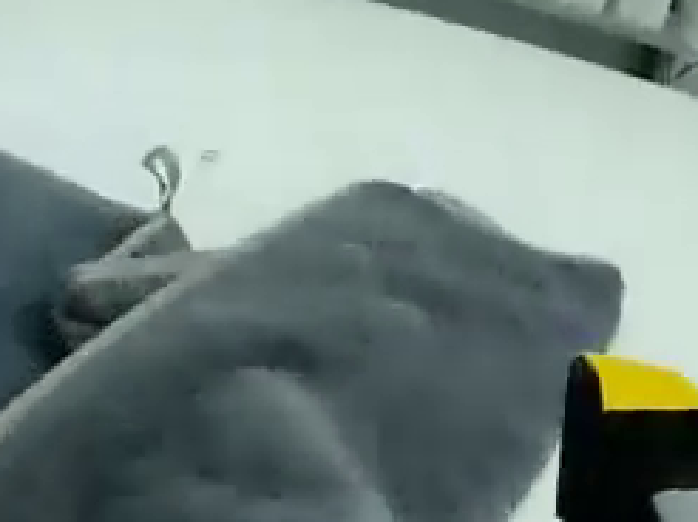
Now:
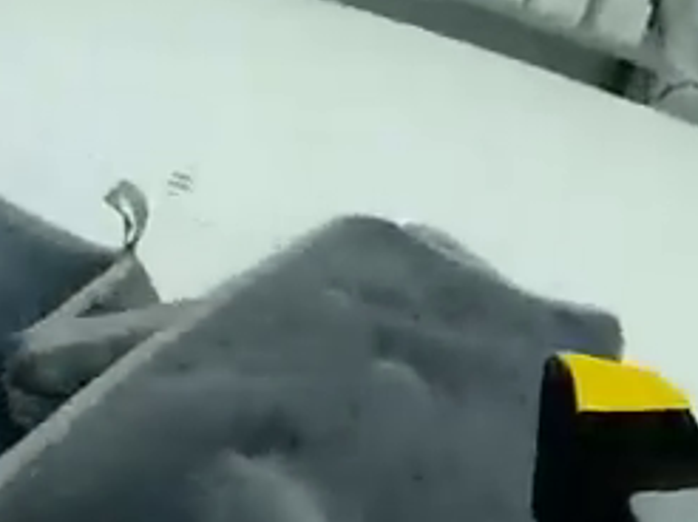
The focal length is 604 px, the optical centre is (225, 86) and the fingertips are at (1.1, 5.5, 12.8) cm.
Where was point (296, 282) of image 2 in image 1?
[313, 236]
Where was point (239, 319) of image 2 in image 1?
[261, 262]
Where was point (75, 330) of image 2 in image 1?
[118, 268]
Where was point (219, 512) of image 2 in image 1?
[239, 413]
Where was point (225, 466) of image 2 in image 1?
[245, 377]
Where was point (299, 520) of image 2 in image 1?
[311, 423]
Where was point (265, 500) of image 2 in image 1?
[278, 405]
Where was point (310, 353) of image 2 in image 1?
[324, 293]
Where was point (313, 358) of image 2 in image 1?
[326, 298]
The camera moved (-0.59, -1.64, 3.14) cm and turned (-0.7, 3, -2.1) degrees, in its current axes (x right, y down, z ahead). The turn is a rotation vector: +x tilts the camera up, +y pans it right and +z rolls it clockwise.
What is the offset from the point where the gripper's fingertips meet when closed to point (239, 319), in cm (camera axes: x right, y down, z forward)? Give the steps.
Match in image 1: (261, 262)
Lens distortion: too large to triangulate
Depth ≈ 22.0 cm
Right of the camera ≈ 0.5 cm
Down from the camera ≈ 8.9 cm
From the fingertips = (right, down, depth) - fingertips = (0.5, 8.9, 22.0) - (1.1, 5.5, 12.8) = (-0.6, 3.4, 9.2) cm
If I closed now, would that point be between the fingertips? no
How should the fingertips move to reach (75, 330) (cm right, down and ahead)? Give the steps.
Match in image 1: (118, 268)
Lens distortion: too large to triangulate
Depth ≈ 18.6 cm
Right of the camera ≈ -5.0 cm
Down from the camera ≈ 8.2 cm
From the fingertips = (right, down, depth) - fingertips = (-5.0, 8.2, 18.6) - (1.1, 5.5, 12.8) = (-6.1, 2.7, 5.8) cm
If I closed now, would that point be between the fingertips? no
